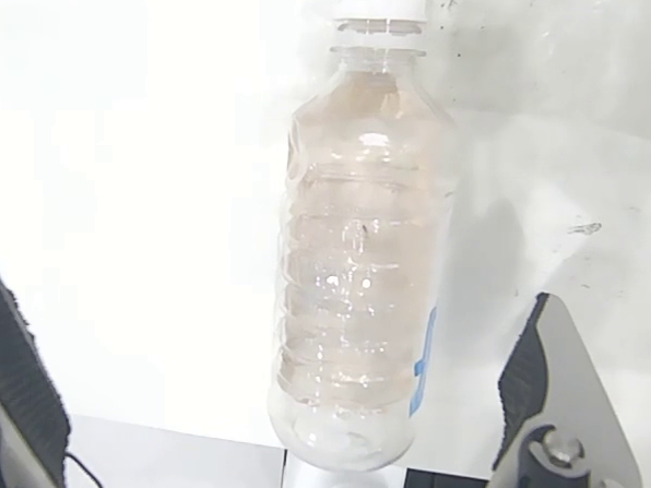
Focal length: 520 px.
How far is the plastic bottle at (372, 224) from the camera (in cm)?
19.0
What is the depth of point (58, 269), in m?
0.26
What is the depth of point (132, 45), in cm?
21.2
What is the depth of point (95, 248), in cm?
25.6
